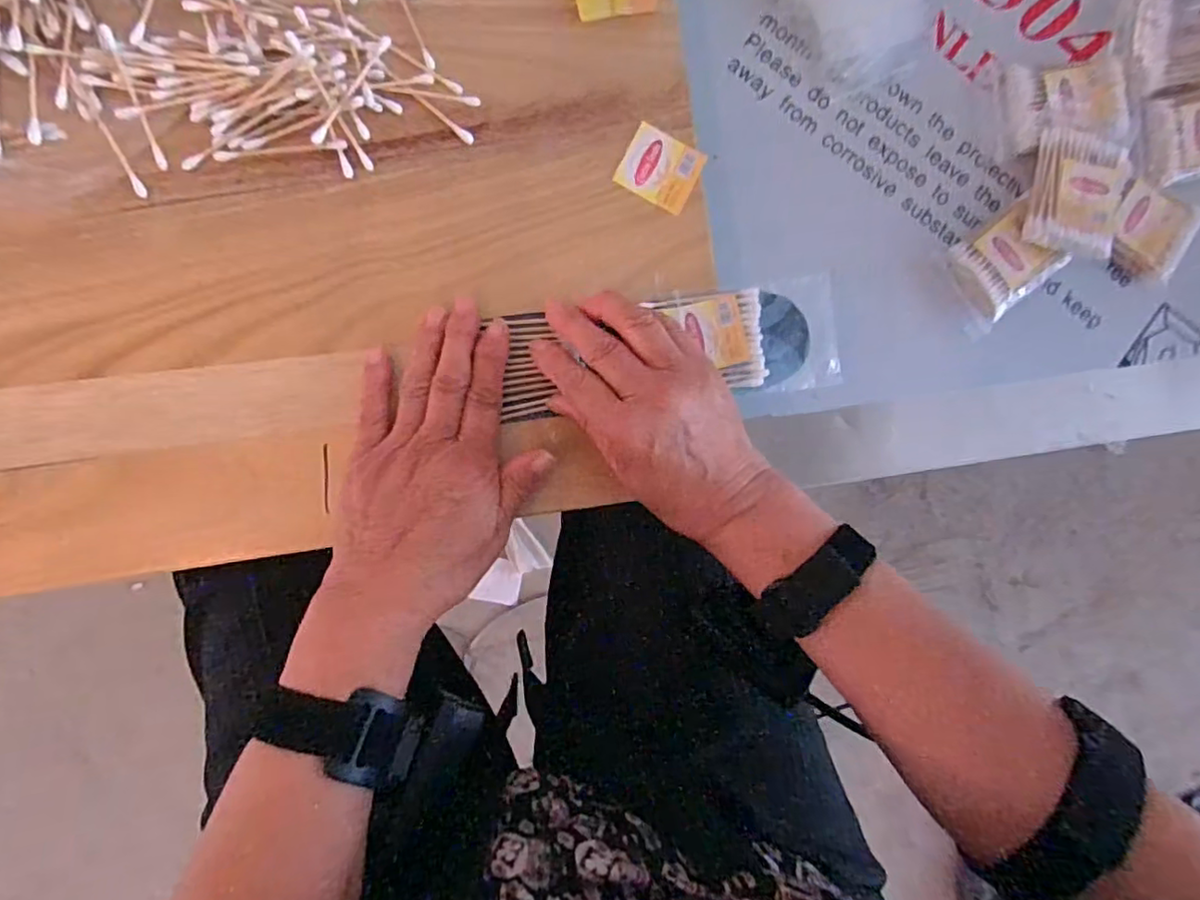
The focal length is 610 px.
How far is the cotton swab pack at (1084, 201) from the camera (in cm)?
39.9
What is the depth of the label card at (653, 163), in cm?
35.0
